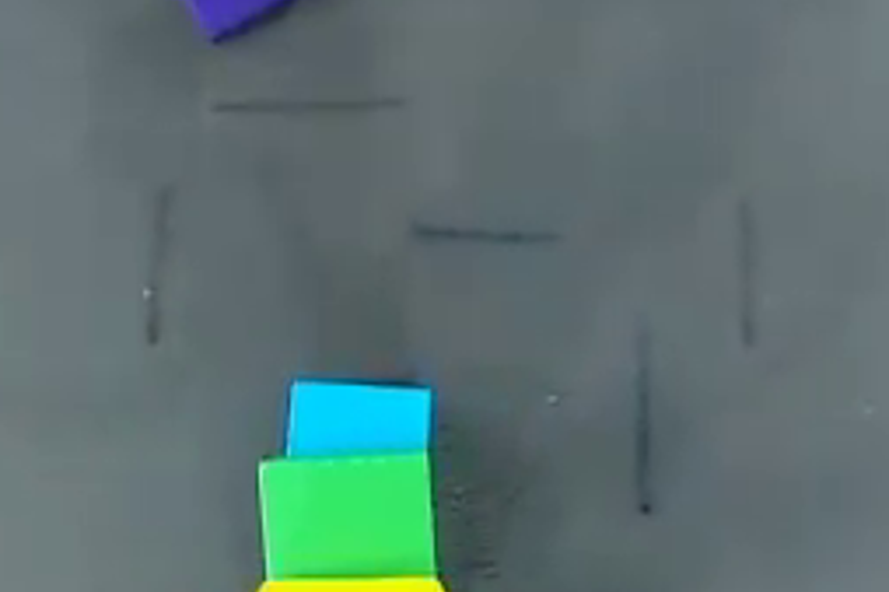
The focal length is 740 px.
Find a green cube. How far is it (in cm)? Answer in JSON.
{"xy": [348, 516], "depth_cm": 12.9}
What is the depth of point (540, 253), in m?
0.190
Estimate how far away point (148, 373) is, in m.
0.191
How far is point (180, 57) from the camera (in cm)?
19.6
